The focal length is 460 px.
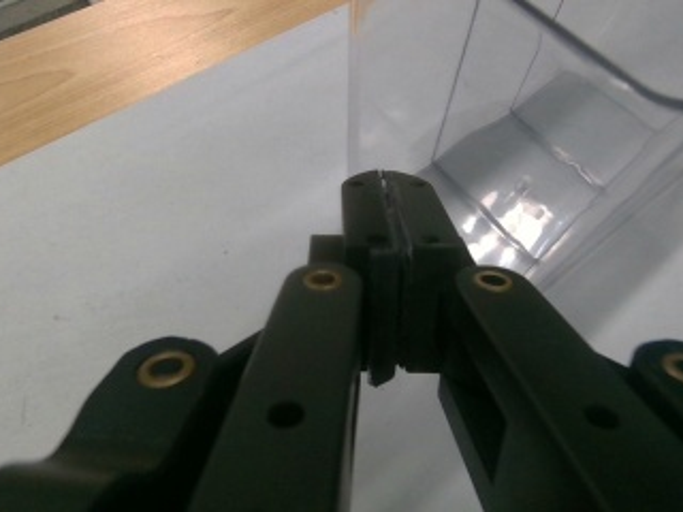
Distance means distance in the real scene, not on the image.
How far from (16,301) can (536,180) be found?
182 millimetres

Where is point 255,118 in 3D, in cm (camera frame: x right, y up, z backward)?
(-3.4, 5.4, -18.3)

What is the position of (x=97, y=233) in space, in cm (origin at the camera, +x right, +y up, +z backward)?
(-8.4, 0.8, -16.0)

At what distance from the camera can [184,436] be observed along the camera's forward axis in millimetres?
55

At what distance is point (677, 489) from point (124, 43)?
0.851 ft

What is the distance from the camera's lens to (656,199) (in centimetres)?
16.4

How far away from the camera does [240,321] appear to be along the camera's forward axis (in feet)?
0.474

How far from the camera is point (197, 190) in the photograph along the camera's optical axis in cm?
16.7

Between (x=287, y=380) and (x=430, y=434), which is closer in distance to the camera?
(x=287, y=380)

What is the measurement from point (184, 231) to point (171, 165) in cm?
3.0

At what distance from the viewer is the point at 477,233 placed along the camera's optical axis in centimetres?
15.9

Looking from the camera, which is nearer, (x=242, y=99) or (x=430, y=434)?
(x=430, y=434)

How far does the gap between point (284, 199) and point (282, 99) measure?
0.161 feet

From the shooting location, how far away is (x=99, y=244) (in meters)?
0.158

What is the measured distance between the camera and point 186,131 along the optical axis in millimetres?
180

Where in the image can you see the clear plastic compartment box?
[581,137]

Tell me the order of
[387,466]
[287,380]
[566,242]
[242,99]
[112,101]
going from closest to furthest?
[287,380] < [387,466] < [566,242] < [242,99] < [112,101]

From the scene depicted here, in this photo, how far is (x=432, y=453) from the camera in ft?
0.419
